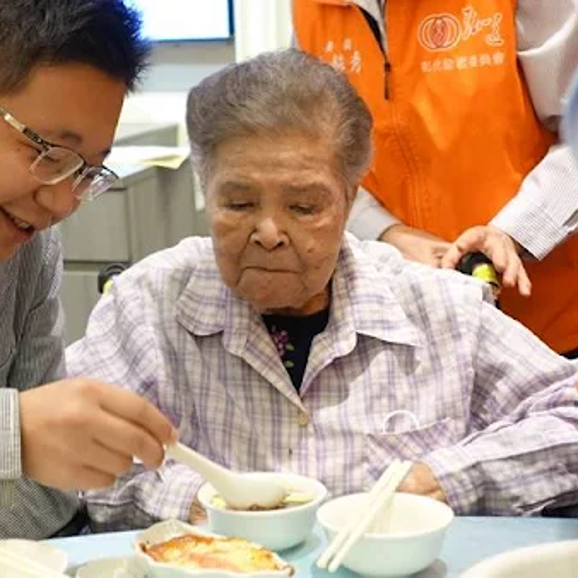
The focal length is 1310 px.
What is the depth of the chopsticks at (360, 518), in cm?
144.3
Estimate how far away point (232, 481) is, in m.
1.55
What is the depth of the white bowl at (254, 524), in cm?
150.5
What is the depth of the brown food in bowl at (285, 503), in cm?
157.2
